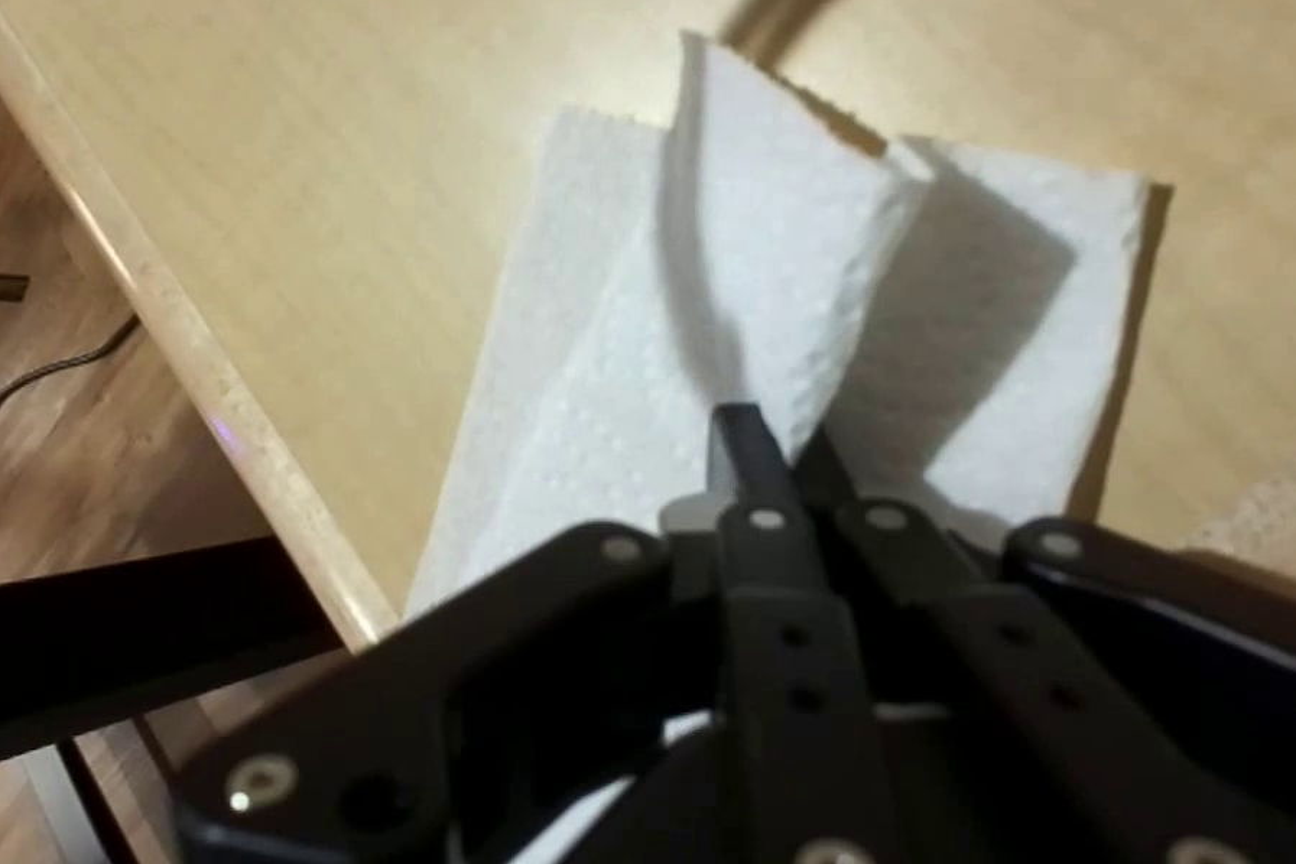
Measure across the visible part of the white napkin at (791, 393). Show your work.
True span ≈ 10.2 cm
Opposite edges: (495, 308), (1075, 475)
Span in the image = √((1075 - 495)² + (475 - 308)²) = 604 px
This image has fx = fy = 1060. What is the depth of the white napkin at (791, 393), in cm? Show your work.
Distance from the camera = focal length · true span / span in the image = 1060 · 10.2 / 604 = 17.9 cm
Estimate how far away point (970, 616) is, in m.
0.100
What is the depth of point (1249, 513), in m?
0.142
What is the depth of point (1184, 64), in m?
0.145
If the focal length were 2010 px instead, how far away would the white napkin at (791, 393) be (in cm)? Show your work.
Distance from the camera = focal length · true span / span in the image = 2010 · 10.2 / 604 = 33.9 cm
